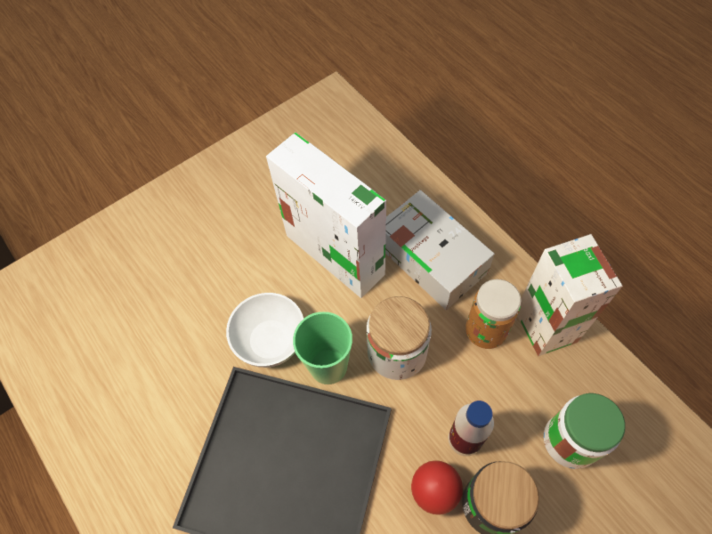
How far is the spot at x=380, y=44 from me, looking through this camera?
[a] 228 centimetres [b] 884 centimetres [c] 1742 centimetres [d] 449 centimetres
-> [a] 228 centimetres
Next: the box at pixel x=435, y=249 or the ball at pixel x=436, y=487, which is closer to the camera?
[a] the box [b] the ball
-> [b] the ball
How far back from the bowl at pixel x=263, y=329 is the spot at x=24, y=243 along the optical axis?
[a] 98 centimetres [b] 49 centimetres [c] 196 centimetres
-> [a] 98 centimetres
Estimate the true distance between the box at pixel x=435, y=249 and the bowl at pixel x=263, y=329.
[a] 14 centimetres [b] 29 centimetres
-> [b] 29 centimetres
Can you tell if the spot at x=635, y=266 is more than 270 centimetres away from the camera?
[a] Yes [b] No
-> [b] No
